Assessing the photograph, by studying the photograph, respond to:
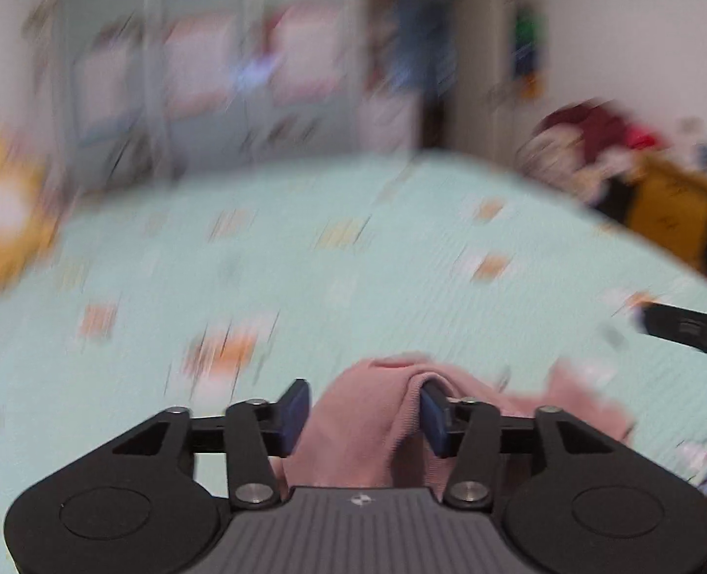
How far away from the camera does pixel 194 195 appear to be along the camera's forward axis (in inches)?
51.79

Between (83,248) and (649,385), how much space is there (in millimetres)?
1417

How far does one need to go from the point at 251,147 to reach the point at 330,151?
0.536 metres

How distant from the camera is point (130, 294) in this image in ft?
2.151

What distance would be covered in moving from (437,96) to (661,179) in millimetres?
2523

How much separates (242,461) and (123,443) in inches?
1.34

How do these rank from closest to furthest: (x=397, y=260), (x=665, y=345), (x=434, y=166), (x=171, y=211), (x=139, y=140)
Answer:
(x=665, y=345) < (x=397, y=260) < (x=171, y=211) < (x=434, y=166) < (x=139, y=140)

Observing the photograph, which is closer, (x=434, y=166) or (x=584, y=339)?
(x=584, y=339)

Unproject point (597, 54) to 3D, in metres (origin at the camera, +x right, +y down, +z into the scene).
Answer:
(1.518, -1.486, 1.550)

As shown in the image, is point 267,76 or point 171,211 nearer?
point 171,211

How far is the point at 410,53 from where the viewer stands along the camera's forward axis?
9.227 feet

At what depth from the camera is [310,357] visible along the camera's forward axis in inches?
19.18

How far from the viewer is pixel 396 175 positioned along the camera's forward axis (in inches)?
55.38

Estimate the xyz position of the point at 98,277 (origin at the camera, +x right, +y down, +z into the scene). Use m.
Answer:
(-0.622, -0.028, 0.735)

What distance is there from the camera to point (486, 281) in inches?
25.85

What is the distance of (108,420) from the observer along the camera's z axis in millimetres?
367

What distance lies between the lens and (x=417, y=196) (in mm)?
1140

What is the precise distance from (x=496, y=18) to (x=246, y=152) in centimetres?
211.3

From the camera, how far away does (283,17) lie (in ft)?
6.024

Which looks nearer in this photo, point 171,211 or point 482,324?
point 482,324

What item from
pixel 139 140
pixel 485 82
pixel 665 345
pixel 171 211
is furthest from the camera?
pixel 485 82

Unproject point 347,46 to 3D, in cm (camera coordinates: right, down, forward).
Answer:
(-4.6, -159.5, 204.2)

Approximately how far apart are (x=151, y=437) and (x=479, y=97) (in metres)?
3.130
